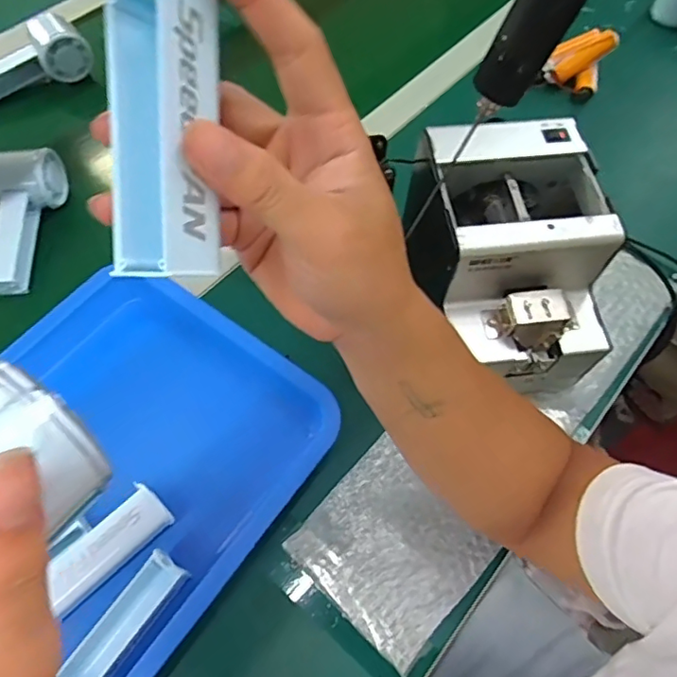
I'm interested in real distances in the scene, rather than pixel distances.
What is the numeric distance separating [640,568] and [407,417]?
0.469 feet

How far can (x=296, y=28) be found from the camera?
0.634 ft

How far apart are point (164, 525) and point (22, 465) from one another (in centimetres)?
30.0

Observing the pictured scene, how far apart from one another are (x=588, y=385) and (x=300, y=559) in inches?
11.29

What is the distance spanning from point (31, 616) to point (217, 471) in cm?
31.2

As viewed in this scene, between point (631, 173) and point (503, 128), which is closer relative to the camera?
point (503, 128)

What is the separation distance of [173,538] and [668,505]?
332mm

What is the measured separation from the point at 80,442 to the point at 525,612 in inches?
20.38

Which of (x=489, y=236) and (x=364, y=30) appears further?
(x=364, y=30)

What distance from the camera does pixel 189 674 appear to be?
15.09 inches

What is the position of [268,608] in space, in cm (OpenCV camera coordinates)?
(-5.1, 19.7, 41.1)

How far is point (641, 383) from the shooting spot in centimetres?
111.0

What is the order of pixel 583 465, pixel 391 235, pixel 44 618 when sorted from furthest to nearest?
pixel 583 465, pixel 391 235, pixel 44 618

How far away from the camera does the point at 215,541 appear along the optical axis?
0.423 meters

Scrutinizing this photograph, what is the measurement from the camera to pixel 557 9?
0.307 meters

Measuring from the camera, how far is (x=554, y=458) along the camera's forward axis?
362mm

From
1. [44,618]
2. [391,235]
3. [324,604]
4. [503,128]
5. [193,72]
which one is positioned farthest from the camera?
[503,128]

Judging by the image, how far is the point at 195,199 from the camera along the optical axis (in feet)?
0.616

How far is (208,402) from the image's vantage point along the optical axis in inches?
19.13

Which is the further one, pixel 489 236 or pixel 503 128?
pixel 503 128

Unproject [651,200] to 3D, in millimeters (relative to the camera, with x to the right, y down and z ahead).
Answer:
(522, -229, 937)

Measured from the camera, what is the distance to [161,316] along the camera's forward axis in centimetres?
49.7

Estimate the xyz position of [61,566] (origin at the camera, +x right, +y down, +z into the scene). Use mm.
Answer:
(-190, 157, 386)
